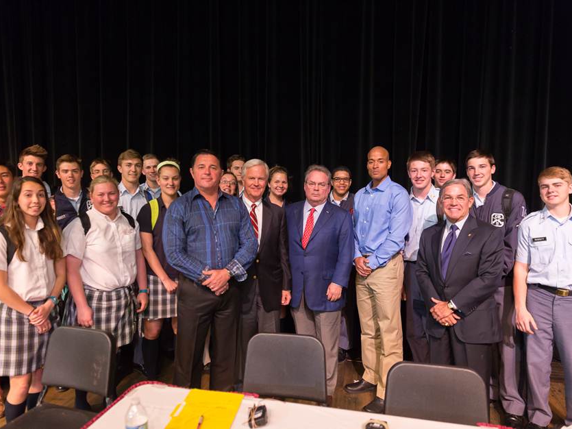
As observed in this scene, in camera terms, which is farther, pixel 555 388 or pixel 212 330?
pixel 555 388

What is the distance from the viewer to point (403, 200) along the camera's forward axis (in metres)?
2.93

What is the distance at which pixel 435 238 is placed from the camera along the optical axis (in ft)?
8.36

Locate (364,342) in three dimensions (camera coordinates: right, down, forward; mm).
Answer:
(633, 1034, 3081)

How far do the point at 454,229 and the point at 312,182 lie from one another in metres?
1.01

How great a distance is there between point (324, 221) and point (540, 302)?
1482 mm

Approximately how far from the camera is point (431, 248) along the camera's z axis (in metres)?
2.55

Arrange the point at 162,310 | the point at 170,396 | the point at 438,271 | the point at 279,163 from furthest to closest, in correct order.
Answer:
the point at 279,163, the point at 162,310, the point at 438,271, the point at 170,396

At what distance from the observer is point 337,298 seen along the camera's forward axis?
2780mm

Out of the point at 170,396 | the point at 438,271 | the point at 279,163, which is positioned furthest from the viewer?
the point at 279,163

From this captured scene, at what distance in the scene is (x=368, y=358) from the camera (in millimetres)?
3100

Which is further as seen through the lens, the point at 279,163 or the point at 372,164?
the point at 279,163

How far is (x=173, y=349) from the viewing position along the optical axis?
3699 millimetres

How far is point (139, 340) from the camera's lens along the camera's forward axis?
11.1 ft

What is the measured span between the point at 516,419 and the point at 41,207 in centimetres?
338

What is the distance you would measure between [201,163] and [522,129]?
329 centimetres

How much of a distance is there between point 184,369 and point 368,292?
1.47 m

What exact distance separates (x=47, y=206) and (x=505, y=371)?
327cm

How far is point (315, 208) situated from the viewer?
2.89 metres

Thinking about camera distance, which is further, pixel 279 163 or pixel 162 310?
pixel 279 163

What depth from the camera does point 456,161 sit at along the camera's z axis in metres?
4.13

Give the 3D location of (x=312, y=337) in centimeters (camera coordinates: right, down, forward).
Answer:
(13, 60, 184)

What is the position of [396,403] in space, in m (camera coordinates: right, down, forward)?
(0.47, 0.80, 1.63)
